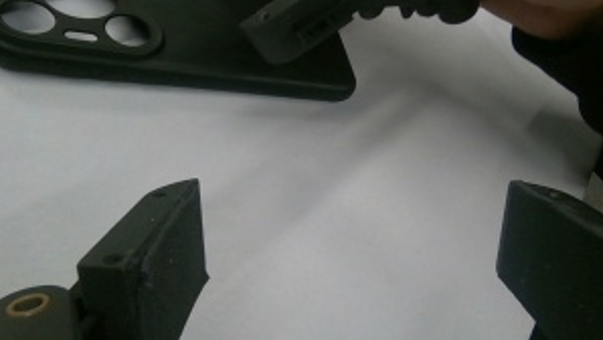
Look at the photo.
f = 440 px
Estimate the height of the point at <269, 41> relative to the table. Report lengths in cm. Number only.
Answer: 4.3
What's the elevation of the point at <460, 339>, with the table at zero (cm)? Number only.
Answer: 0.0
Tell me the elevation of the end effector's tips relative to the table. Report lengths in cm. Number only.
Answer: 7.0
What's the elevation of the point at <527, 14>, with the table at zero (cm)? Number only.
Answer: 6.4
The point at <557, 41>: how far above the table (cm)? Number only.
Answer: 6.0
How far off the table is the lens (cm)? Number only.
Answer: 15.5
